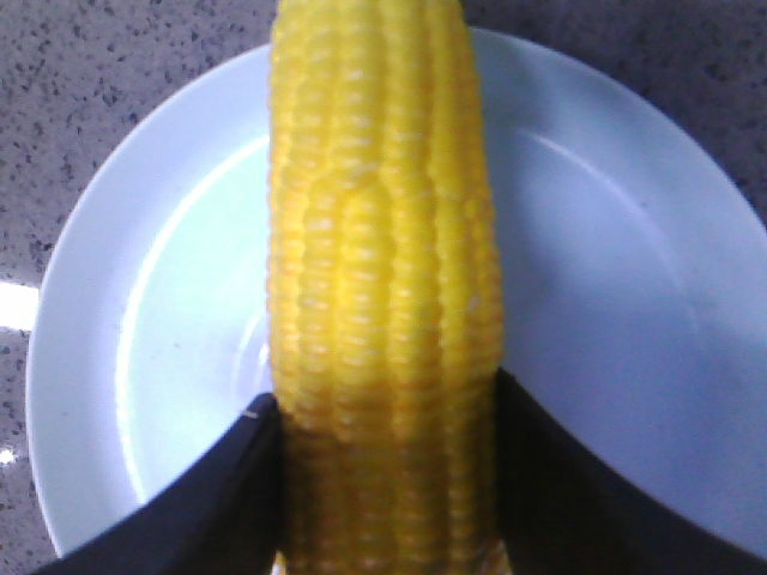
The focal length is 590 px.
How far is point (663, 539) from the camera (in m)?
0.069
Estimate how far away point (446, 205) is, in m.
0.101
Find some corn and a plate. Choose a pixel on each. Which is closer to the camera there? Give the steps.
Corn: at (387, 314), depth ≈ 9.9 cm
Plate: at (635, 248), depth ≈ 13.3 cm
Comparison: 9.9 < 13.3
Closer to the camera: corn
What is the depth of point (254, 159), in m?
0.152
